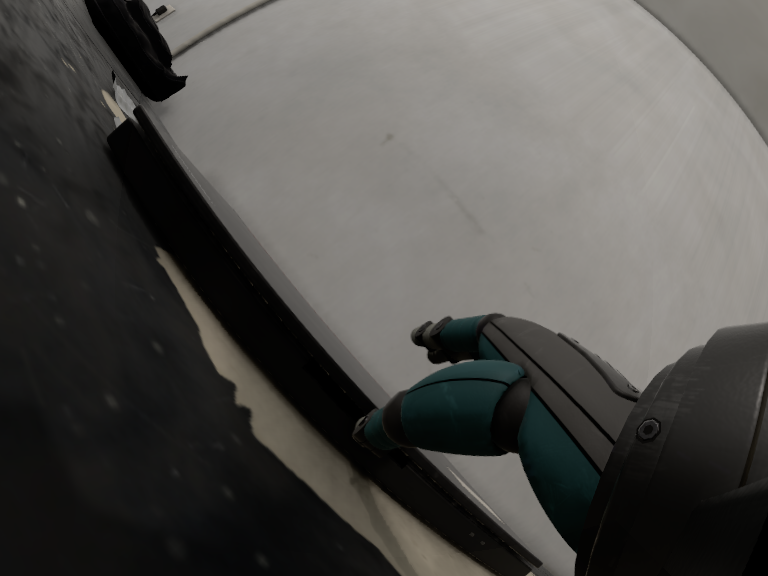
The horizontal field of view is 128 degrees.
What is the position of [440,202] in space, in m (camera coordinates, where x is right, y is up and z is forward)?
(0.107, 0.162, 0.629)

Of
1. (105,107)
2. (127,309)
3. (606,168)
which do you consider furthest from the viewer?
(606,168)

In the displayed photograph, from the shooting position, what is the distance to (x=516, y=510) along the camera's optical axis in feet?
1.677

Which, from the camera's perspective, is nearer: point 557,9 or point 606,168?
point 606,168

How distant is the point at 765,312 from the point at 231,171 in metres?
1.605

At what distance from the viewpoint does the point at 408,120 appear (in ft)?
2.196

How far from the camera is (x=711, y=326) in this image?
598 millimetres

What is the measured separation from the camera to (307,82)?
68.8cm

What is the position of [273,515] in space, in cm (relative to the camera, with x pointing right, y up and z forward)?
(-2.5, -5.1, 6.2)

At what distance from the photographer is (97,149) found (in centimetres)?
11.0

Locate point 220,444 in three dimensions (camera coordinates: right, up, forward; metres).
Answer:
(-0.038, -0.036, 0.068)

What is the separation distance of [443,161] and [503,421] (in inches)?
25.69

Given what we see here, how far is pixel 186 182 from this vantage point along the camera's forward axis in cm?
12.9

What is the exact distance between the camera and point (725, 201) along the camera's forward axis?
68.8 centimetres

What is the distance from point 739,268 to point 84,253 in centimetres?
130.0

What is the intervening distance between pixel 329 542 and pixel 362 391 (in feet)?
0.256

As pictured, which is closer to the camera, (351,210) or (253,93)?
(351,210)

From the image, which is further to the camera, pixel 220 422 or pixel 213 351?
pixel 213 351

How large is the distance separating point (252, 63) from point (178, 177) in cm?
81.8

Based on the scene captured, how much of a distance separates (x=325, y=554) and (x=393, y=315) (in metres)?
0.519

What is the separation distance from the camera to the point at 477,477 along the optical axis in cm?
52.5

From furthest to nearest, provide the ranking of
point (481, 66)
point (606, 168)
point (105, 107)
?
point (481, 66) > point (606, 168) > point (105, 107)

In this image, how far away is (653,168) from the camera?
2.246 feet
